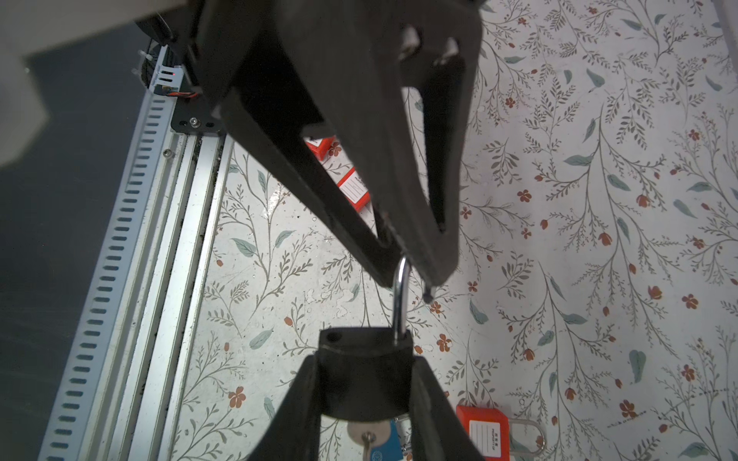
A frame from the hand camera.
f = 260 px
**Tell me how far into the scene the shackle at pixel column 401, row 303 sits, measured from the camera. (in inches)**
3.6 in

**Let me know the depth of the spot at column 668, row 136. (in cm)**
34.9 cm

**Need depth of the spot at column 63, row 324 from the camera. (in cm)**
28.6 cm

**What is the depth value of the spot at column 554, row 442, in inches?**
10.5 in

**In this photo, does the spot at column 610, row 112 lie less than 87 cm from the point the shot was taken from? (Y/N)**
Y

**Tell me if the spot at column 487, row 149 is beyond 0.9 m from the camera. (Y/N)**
N

